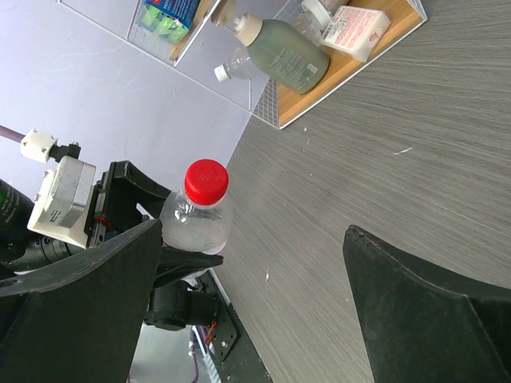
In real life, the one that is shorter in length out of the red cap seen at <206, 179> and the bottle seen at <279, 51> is the red cap.
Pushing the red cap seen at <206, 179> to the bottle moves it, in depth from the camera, farther
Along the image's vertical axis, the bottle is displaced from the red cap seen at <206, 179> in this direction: up.
